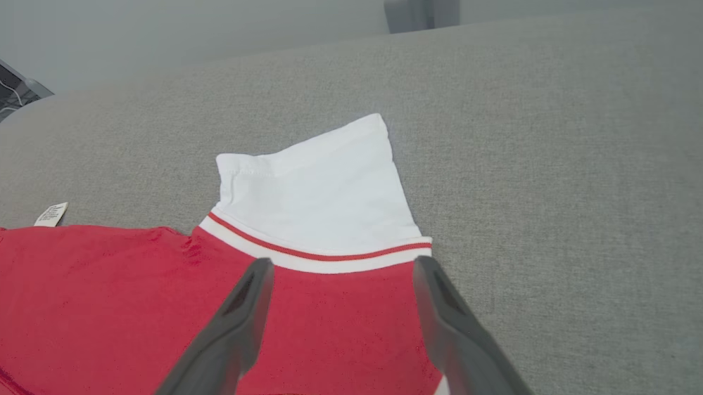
Operator: please estimate depth for pixel x=570, y=17
Reply in plain English.
Robot: Pixel x=570, y=17 lies at roughly 280 millimeters from the camera.
Operator: Find which of pixel x=182, y=171 and pixel x=153, y=300 lies farther from the camera. Reply in plain English.
Robot: Of the two, pixel x=182, y=171 and pixel x=153, y=300, the farther is pixel x=182, y=171.
Operator: What's the z-distance of pixel x=464, y=35 from the camera? Reply in plain English.
Robot: The distance between the lens and pixel x=464, y=35 is 299 millimeters.
Operator: what depth is pixel x=119, y=57 at
Reply in plain English.
Robot: Measured from the camera, pixel x=119, y=57 is 752 millimeters away.
Operator: please estimate depth for pixel x=680, y=308
Reply in plain English.
Robot: The depth of pixel x=680, y=308 is 155 millimeters.
